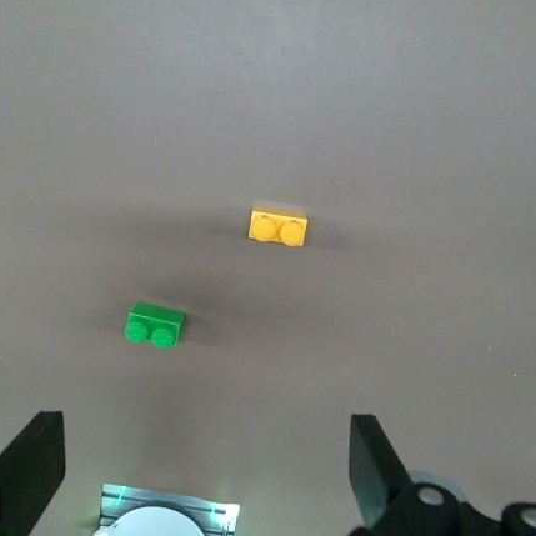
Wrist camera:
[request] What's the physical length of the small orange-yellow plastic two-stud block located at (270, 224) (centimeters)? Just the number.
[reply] 6.3
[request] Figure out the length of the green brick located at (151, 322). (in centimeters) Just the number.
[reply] 6.3
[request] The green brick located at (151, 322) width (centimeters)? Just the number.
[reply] 4.5
